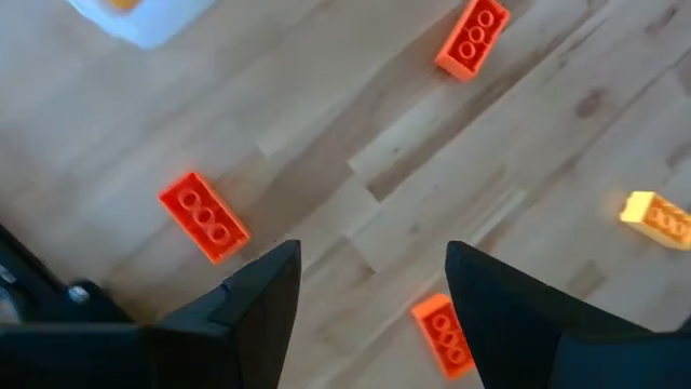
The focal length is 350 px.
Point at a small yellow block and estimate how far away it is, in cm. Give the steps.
Position in the image: (651, 214)
Opposite edges: (651, 237), (671, 203)
Apparent span = sqrt((671 - 651)^2 + (237 - 203)^2) = 39 px
Actual span ≈ 3.6 cm
Depth = focal length * actual span / apparent span = 350 * 3.6 / 39 = 32.3 cm
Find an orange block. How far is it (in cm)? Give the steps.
Position in the image: (192, 203)
Opposite edges: (175, 183), (234, 251)
Apparent span = sqrt((234 - 175)^2 + (251 - 183)^2) = 90 px
Actual span ≈ 6.4 cm
Depth = focal length * actual span / apparent span = 350 * 6.4 / 90 = 24.9 cm
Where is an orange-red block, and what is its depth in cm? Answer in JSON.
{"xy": [433, 312], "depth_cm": 29.1}
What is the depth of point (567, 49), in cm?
33.0
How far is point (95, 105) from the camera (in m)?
0.255
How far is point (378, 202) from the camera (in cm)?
30.0
